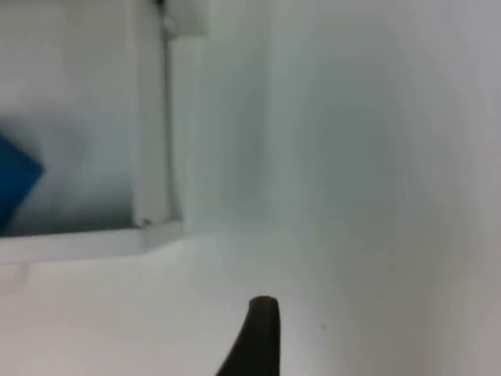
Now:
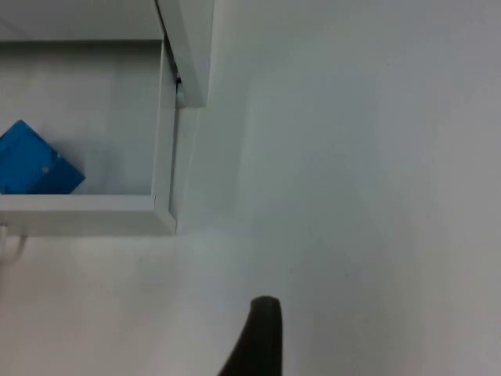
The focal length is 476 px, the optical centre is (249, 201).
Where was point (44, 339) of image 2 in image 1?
out of view
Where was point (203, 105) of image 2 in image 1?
[203, 32]
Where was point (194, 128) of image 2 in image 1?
[193, 70]
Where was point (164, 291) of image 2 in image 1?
[177, 322]
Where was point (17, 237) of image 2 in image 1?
out of view
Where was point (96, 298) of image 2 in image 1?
[88, 334]
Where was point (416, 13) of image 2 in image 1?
out of view
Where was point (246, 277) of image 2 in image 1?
[286, 298]
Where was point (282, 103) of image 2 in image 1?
[323, 17]
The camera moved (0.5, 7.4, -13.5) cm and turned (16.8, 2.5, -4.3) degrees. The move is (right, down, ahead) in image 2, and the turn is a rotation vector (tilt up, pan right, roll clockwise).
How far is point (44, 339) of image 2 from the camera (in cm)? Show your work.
Same point in image 1: out of view, so can't triangulate
Depth by eye: about 37.2 cm
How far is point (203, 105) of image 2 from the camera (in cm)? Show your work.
Same point in image 1: (203, 32)
Lens distortion: small
Corrected for the turn = (203, 32) rotated by (-16.8, -2.5, 4.3) degrees = (192, 174)
Parallax in y = 174 - 105 = 69 px
Pixels from centre = 174 - 201 = -27 px
Depth = (focal length * move down - pixels from centre * move ahead) / parallax = (476 * 7.4 - (-27) * (-13.5)) / 69 = (3522.4 - 364.5) / 69 = 3157.9 / 69 = 45.8 cm
